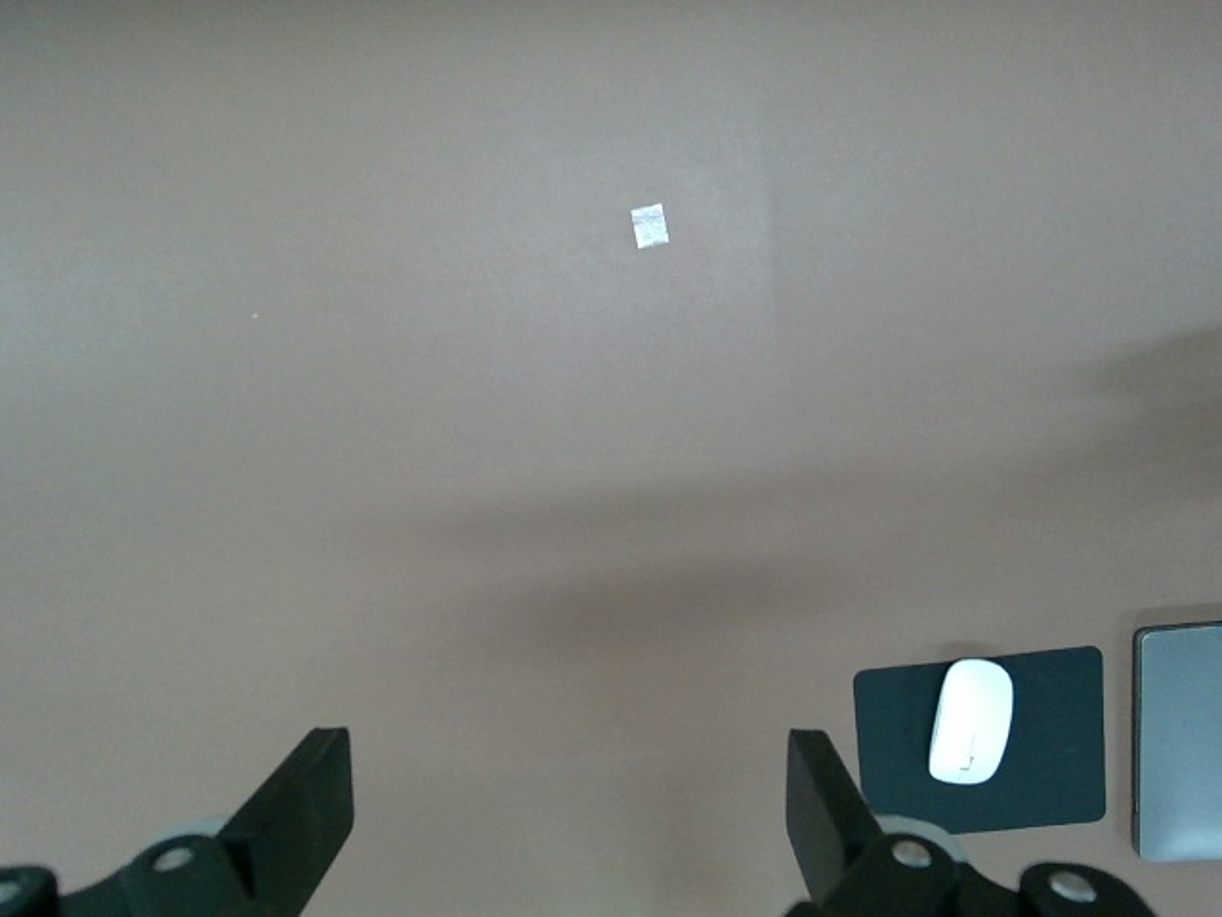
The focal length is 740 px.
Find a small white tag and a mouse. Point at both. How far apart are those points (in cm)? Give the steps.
Small white tag: at (646, 218), depth ≈ 56.8 cm
Mouse: at (974, 717), depth ≈ 62.0 cm
Gap across the image ≈ 48.9 cm
Depth gap = 62.0 − 56.8 = 5.2 cm
Total distance = √(gap across the image² + depth gap²) = √(48.9² + 5.2²) = 49.2 cm
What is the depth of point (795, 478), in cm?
60.1
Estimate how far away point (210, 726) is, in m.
0.661
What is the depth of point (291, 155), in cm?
56.8
